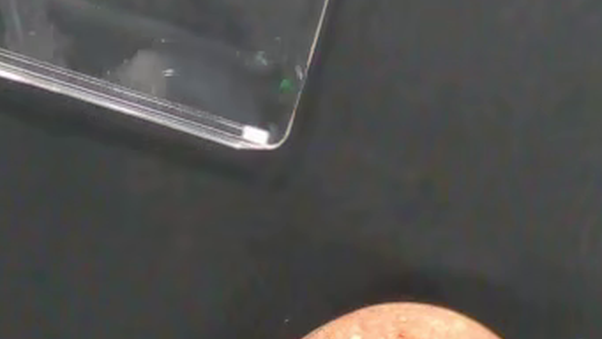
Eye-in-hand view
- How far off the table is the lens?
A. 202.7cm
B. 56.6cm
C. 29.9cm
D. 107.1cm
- C.
